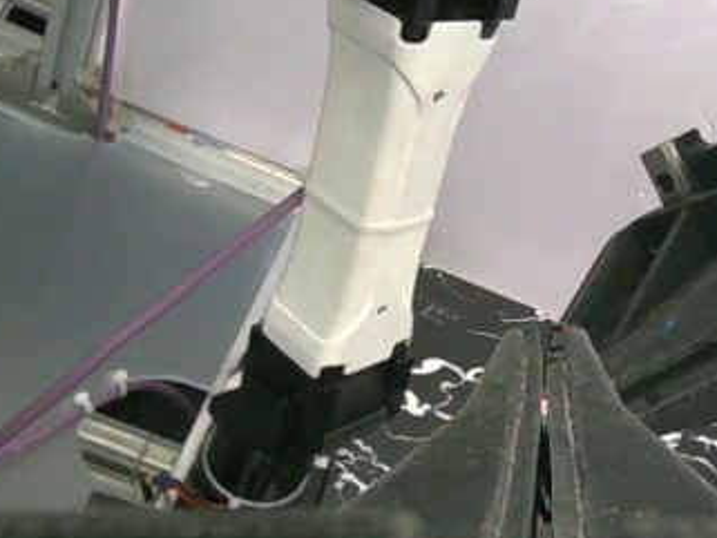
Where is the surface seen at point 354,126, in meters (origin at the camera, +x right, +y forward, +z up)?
(0.000, 0.444, 0.065)

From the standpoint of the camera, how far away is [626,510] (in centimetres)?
7.8

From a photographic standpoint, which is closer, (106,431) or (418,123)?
(418,123)

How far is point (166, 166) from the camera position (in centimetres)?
82.2

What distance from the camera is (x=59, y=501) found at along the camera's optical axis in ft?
1.92

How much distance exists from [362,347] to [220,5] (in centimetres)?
39.3

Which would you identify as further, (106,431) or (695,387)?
(106,431)

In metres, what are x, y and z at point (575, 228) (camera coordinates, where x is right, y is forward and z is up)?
(0.192, 0.838, 0.035)

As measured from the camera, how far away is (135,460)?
1.997 ft

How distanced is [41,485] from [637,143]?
1.623 feet

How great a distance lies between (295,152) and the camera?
2.814 feet

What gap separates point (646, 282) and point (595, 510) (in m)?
0.16

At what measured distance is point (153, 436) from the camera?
0.62 meters

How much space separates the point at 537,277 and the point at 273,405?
399 mm

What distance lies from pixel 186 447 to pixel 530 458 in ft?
1.78

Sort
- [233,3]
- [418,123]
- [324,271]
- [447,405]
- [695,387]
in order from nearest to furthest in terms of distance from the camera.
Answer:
[695,387] < [418,123] < [324,271] < [447,405] < [233,3]

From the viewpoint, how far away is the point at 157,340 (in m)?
0.69

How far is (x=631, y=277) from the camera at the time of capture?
0.779 ft

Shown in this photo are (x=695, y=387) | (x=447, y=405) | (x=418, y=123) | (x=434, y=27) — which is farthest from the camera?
(x=447, y=405)

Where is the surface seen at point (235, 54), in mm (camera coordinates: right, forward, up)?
(-95, 815, 175)

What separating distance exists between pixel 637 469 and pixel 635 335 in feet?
0.40

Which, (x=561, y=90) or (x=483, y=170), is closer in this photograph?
(x=561, y=90)

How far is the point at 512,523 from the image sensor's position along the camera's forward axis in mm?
76
